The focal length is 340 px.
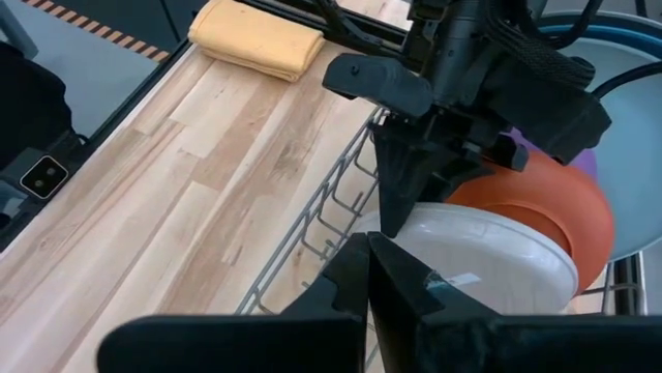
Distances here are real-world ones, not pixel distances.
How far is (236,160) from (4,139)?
57.5 centimetres

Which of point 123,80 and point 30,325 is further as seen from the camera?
point 123,80

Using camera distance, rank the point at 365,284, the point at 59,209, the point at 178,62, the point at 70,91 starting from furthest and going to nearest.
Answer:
the point at 70,91, the point at 178,62, the point at 59,209, the point at 365,284

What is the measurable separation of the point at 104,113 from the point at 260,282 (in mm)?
339

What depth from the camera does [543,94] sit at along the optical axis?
178mm

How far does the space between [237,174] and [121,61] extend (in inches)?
54.67

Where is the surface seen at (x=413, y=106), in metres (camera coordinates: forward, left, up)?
(0.164, -0.039, 0.040)

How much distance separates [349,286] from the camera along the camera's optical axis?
0.069 m

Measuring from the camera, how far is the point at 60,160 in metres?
0.407

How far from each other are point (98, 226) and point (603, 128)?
0.491 m

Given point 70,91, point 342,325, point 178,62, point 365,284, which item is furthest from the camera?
point 70,91

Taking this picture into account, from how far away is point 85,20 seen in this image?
1543mm

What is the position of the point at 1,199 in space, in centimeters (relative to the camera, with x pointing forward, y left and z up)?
(38.9, 38.8, -1.4)

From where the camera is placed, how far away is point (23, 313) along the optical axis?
0.352 meters

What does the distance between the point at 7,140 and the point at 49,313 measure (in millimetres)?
540

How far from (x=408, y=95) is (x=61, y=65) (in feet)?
5.899

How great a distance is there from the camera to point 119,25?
1551 mm

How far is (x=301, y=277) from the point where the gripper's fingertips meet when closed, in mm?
310

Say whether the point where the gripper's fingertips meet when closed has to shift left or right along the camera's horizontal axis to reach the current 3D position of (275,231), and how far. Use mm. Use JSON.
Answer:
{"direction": "left", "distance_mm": 83}

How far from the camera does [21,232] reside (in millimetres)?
389

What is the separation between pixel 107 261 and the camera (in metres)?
0.386

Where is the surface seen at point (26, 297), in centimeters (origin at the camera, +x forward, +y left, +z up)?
(35.9, 33.1, -11.9)

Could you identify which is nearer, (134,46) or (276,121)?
(276,121)

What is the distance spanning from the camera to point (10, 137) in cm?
68.5

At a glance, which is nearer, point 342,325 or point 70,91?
point 342,325

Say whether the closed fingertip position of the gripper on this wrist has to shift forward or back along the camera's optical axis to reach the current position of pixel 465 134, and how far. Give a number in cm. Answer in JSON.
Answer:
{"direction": "forward", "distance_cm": 9.5}

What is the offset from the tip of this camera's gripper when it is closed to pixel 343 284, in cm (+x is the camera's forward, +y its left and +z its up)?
(-3.9, 0.8, -0.2)
